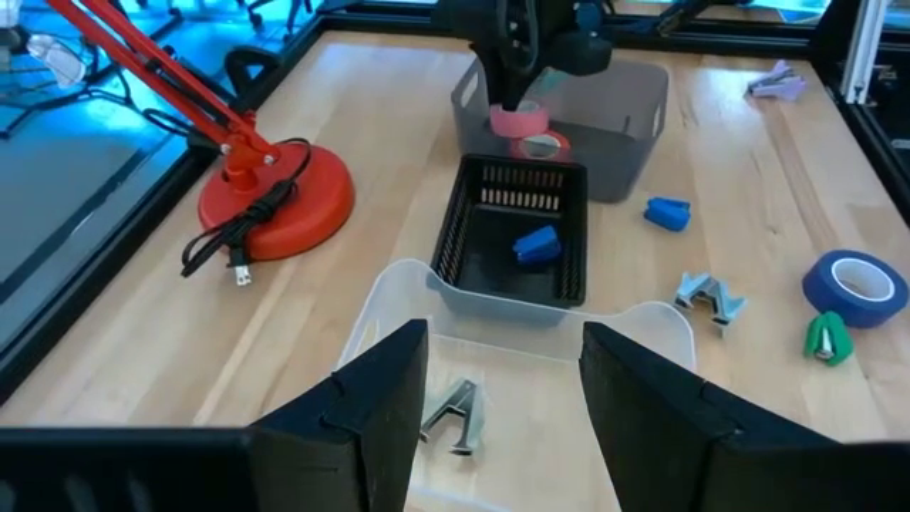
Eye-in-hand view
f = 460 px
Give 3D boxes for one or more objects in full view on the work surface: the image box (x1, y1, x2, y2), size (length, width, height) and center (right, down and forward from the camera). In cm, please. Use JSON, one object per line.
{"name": "green clip", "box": [805, 311, 853, 366], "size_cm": [3.8, 2.6, 1.7], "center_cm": [27.9, 6.4, 34.1]}

